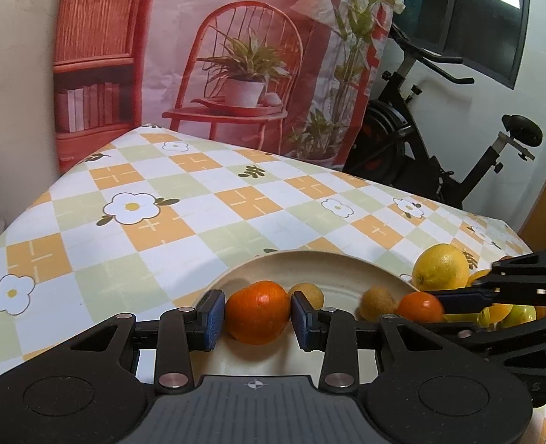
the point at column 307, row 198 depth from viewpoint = 34.9 centimeters
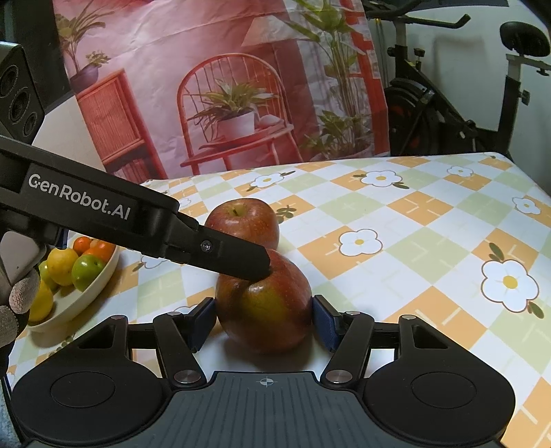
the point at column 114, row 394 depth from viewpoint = 4.5 centimeters
